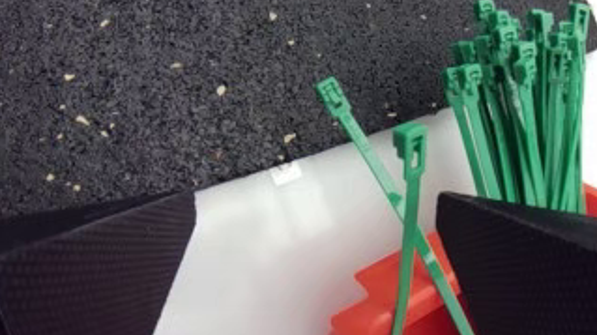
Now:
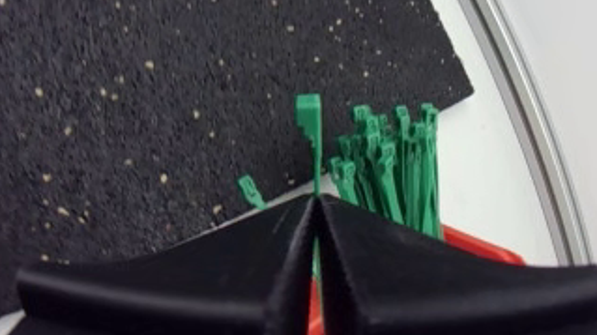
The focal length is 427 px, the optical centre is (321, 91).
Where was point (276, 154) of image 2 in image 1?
[373, 77]
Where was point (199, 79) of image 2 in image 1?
out of view
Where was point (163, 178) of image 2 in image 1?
[220, 90]
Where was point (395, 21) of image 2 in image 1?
out of view
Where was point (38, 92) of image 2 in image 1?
out of view
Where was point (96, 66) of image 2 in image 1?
out of view
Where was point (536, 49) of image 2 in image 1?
out of view
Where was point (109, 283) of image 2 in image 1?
on the gripper
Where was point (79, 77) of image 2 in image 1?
out of view
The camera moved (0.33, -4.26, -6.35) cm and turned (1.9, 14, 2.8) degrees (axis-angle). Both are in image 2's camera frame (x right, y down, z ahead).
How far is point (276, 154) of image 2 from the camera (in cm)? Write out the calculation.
Match in image 1: (373, 77)
Lens distortion: small
Without the rotation = (373, 77) rotated by (-1.9, -14, -2.8) degrees = (268, 91)
Disparity in y = 91 - 154 = -63 px
Pixels from centre = 91 - 91 = 0 px
Depth = (focal length * move down - pixels from centre * move ahead) / disparity = (427 * (-4.26) - 0 * (-6.35)) / (-63) = (-1819.02 - 0) / (-63) = -1819.02 / (-63) = 28.9 cm
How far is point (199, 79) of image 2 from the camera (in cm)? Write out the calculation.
Match in image 1: out of view, so can't triangulate
Depth by eye: about 27.1 cm
